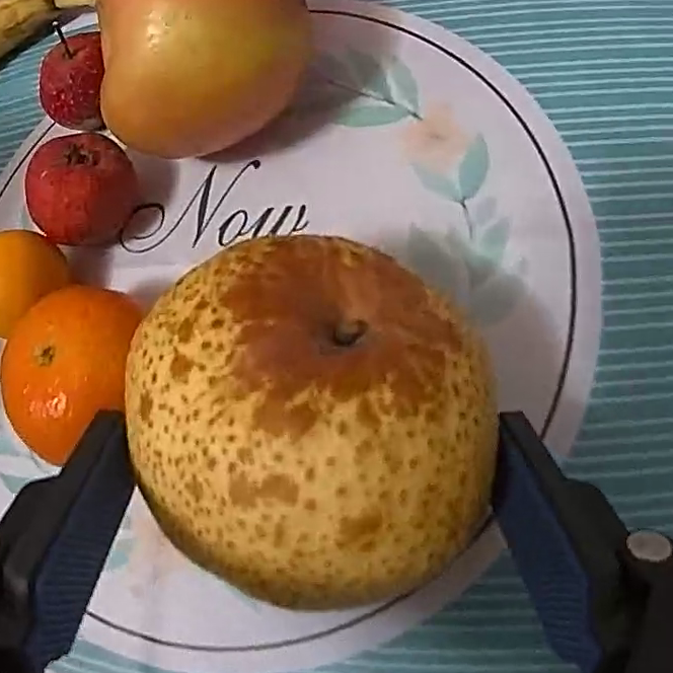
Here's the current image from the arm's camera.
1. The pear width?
0.061 m.
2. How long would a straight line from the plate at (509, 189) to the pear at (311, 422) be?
0.094 m.
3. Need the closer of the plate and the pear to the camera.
The pear.
